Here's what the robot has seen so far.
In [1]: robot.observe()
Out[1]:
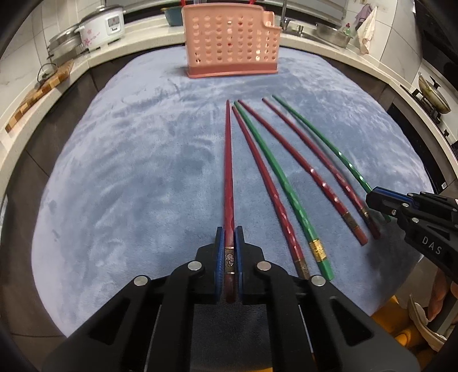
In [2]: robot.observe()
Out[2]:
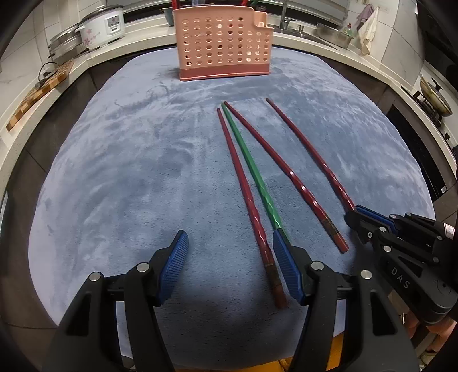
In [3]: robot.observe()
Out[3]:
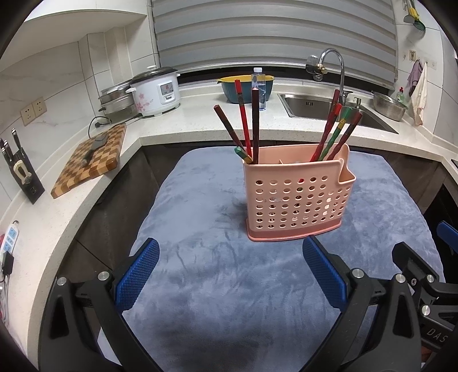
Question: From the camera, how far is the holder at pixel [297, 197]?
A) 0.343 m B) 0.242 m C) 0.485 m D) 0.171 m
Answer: B

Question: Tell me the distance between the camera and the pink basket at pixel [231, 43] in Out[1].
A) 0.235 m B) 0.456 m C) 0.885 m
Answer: A

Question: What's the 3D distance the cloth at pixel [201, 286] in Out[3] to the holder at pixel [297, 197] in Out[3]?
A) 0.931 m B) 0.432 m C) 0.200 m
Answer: C

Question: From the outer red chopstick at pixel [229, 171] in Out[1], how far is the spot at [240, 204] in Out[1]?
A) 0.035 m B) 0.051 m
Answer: A

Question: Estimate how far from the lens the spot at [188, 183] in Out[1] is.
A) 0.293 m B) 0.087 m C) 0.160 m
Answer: C

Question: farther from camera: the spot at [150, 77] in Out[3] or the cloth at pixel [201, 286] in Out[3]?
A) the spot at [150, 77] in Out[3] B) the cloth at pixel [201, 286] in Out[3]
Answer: A

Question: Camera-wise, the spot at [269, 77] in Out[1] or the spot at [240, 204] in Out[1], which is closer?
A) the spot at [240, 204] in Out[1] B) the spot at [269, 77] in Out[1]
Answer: A

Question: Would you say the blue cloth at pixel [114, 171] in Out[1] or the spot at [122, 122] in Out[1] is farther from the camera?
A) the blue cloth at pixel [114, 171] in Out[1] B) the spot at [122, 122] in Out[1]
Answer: B

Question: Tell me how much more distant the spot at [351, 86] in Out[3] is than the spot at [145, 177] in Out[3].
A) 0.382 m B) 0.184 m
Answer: B

